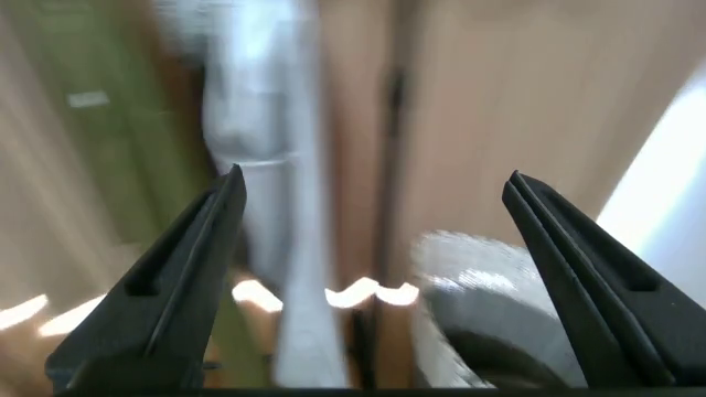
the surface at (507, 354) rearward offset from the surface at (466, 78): 0.14 metres
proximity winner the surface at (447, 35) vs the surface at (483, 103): The surface at (447, 35)
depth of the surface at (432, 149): 0.81 metres
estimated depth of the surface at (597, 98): 0.77 metres
